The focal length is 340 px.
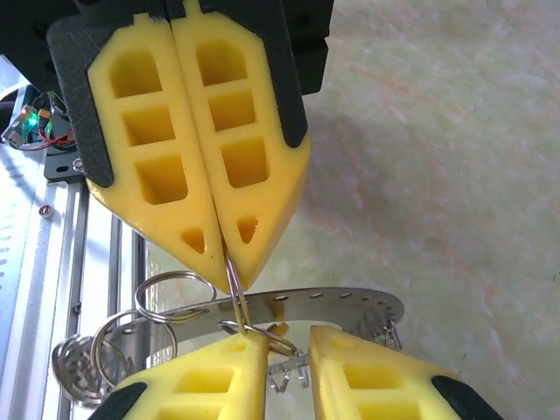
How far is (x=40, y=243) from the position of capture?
11.27 inches

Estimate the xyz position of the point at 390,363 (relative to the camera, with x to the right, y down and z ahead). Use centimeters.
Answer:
(2.2, 3.2, 7.0)

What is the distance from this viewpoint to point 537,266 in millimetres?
286

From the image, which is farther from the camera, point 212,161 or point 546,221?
point 546,221

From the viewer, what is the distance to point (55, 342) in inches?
9.83

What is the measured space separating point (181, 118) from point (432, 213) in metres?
0.28

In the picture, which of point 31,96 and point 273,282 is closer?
point 273,282

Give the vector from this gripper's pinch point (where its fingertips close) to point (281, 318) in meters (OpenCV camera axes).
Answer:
(-0.002, 0.002, 0.029)

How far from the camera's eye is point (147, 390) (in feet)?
0.20

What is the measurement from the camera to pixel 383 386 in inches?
2.81

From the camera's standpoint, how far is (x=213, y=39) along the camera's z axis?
7.7 centimetres

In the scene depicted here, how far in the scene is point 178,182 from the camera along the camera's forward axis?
3.28 inches

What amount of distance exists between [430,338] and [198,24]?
0.26 meters

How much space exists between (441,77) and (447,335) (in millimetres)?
298

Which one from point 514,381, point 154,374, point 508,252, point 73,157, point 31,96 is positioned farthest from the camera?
point 31,96

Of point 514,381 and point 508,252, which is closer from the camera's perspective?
point 514,381

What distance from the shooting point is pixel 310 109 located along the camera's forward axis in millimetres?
369

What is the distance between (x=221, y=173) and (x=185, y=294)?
21.3cm

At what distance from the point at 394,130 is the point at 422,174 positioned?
59 mm

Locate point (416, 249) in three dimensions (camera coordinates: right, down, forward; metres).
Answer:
(0.115, 0.034, 0.292)

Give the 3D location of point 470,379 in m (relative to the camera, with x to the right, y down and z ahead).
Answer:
(0.135, 0.122, 0.243)

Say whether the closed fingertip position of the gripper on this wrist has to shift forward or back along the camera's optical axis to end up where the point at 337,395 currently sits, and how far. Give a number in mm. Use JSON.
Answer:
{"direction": "back", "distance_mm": 34}

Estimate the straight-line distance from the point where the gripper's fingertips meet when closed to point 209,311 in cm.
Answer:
3.2

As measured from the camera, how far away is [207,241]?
3.06 inches

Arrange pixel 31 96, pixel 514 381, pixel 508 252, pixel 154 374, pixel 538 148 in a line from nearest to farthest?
pixel 154 374, pixel 514 381, pixel 508 252, pixel 538 148, pixel 31 96

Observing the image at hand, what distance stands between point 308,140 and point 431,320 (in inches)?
9.27

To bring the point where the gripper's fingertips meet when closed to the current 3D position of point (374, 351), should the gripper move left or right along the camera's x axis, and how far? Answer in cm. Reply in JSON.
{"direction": "right", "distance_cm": 1.8}
